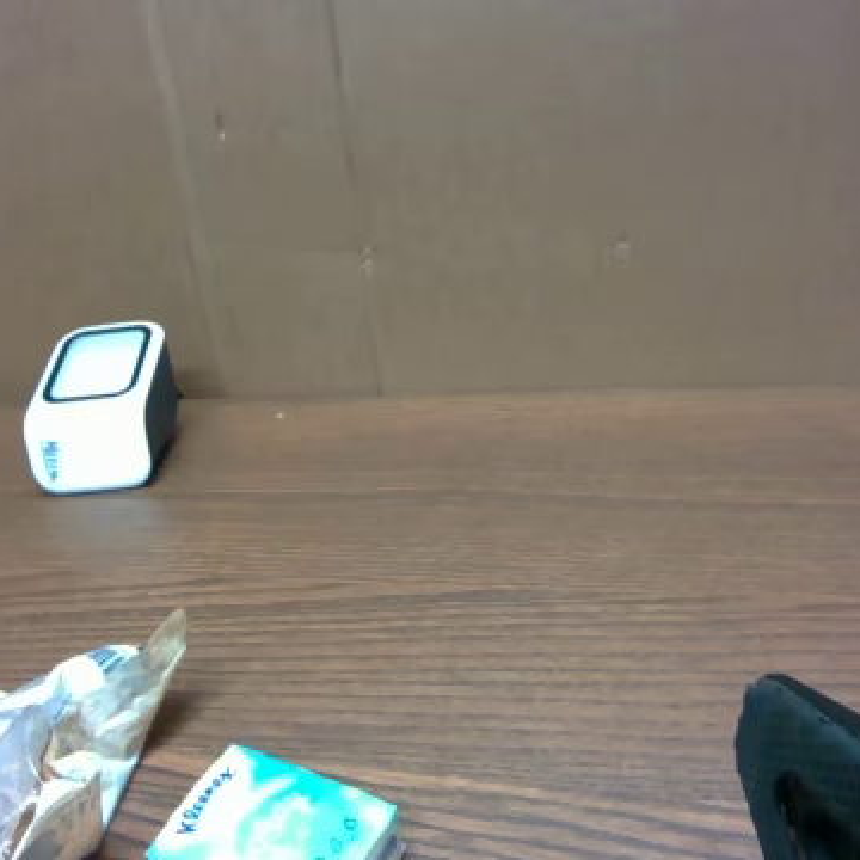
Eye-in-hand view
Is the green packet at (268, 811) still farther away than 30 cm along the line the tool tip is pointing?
no

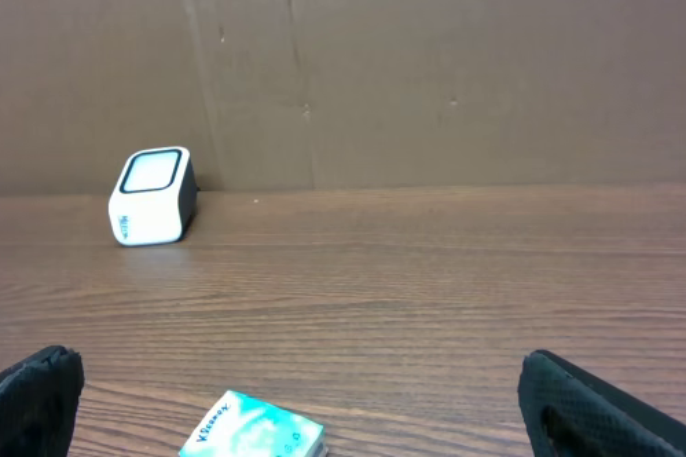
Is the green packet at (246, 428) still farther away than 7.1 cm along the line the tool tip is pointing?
yes

